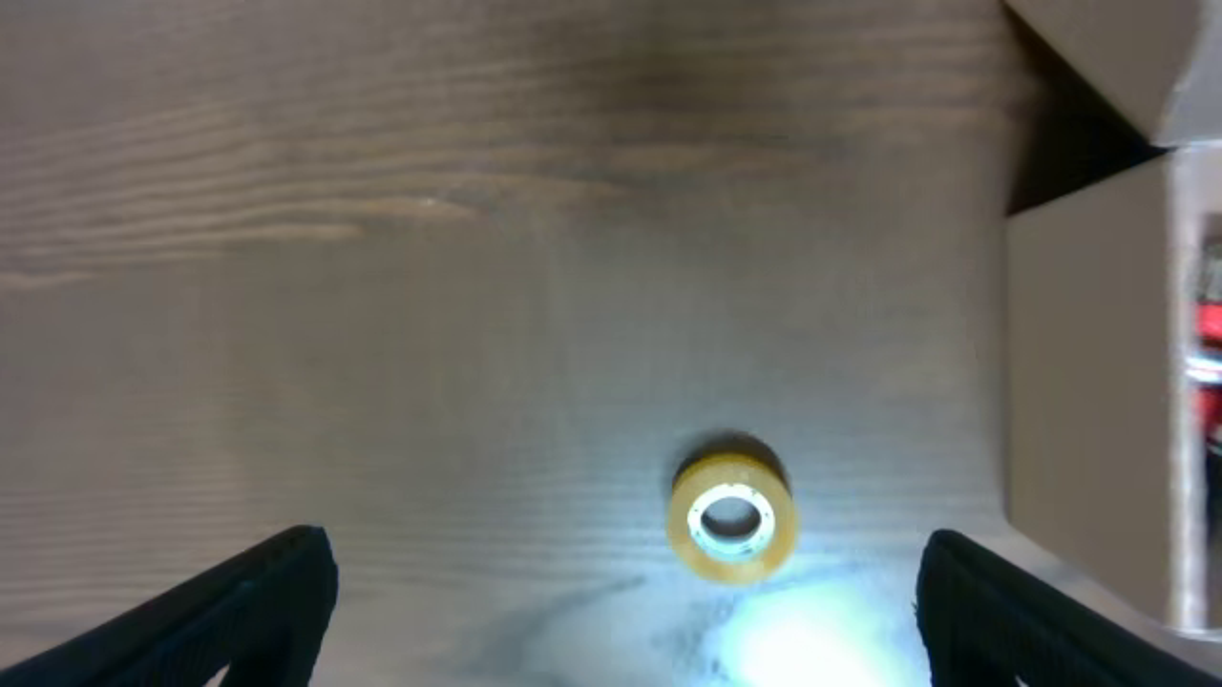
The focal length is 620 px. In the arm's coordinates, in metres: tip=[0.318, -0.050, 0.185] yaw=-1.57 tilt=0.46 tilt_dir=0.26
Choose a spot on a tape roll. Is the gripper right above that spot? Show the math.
Tape roll: pixel (736, 560)
Where the gripper would land: (668, 414)
Error right in the picture ≈ 0.031 m
Error up in the picture ≈ -0.061 m
Picture right, in the arm's axes = (cos(yaw), sin(yaw)) = (cos(-1.57), sin(-1.57)) = (0.001, -1.000)
Picture up, in the arm's axes = (-sin(yaw), cos(yaw)) = (1.000, 0.001)
Move = error right × picture right + error up × picture up = 0.031 × (0.001, -1.000) + (-0.061) × (1.000, 0.001) = (-0.061, -0.031) m
New position = tip + move = (0.318, -0.050) + (-0.061, -0.031) = (0.257, -0.081) m
Length of the move = √((-0.061)² + (-0.031)²) = 0.068 m
Lined up (within 0.02 m)? 0.068 ≥ 0.02, so no
